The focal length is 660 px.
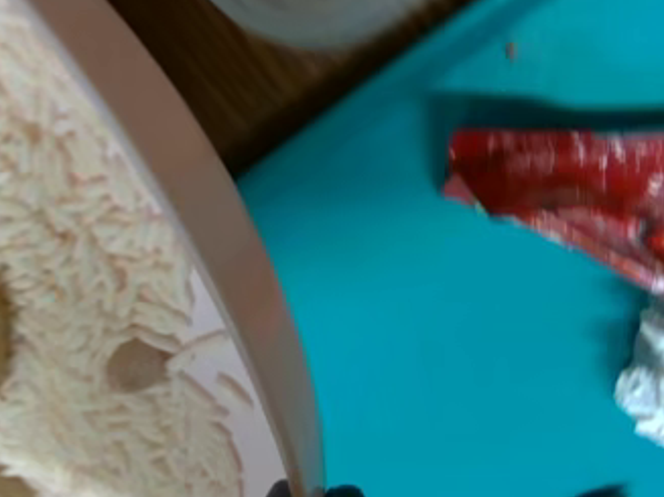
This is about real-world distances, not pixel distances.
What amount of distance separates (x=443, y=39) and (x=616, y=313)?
113 millimetres

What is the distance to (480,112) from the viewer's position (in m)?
0.206

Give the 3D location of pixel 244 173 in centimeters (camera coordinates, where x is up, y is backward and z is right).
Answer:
(2.5, -22.0, -2.9)

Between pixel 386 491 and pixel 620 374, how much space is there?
0.346ft

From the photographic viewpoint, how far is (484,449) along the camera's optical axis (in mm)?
262

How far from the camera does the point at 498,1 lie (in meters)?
0.191

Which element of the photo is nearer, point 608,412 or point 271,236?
point 271,236

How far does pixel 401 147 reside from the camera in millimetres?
213

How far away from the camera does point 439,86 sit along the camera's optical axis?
8.02 inches

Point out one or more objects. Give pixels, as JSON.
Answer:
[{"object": "pale pink round plate", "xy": [244, 278]}]

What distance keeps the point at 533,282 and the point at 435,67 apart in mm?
82

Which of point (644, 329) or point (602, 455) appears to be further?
point (602, 455)

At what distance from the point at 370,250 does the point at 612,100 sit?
0.291ft

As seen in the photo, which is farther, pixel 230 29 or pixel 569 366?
pixel 569 366

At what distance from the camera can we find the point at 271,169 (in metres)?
0.217

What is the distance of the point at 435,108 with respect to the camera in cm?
20.7

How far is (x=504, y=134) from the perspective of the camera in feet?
0.668

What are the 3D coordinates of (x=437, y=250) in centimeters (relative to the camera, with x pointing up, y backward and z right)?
(-0.1, -22.7, 3.6)
